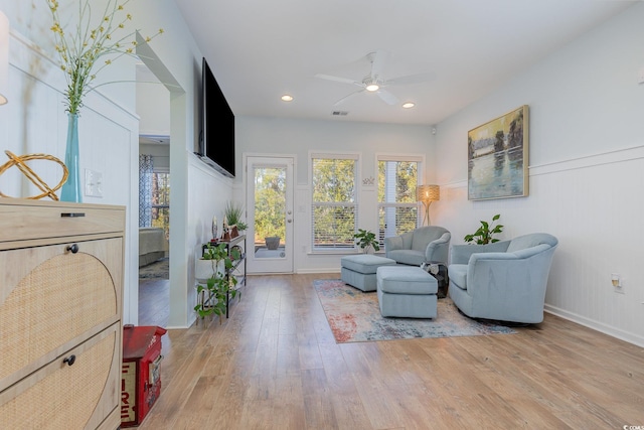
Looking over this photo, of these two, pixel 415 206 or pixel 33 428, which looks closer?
pixel 33 428

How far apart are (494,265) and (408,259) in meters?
1.83

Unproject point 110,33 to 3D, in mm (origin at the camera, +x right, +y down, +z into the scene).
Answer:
(-1072, -917, 1498)

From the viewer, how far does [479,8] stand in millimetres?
2408

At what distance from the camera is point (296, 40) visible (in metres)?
2.89

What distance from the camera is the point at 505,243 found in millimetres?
3426

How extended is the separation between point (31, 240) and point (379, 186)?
5.18 metres

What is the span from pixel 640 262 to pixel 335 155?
4.05 metres

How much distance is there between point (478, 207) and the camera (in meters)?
4.37

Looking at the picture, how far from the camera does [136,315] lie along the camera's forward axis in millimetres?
1888

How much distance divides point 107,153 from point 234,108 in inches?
138

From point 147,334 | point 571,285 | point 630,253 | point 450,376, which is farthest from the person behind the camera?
point 571,285

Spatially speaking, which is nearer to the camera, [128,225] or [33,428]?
[33,428]

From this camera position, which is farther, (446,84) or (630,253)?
(446,84)

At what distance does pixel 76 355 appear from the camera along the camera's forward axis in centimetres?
90

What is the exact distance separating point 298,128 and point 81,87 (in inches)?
169

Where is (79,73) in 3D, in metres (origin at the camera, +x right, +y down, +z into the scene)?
(-0.94, -0.55, 1.15)

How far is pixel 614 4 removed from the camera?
7.91 ft

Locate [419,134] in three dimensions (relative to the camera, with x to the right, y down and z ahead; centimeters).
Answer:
(183, -152, 558)

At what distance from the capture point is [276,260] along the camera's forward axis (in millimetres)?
5230

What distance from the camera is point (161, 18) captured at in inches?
84.8

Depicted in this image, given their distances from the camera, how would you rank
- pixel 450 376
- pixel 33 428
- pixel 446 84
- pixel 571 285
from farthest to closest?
pixel 446 84
pixel 571 285
pixel 450 376
pixel 33 428

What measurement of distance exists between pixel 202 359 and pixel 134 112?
5.57 feet
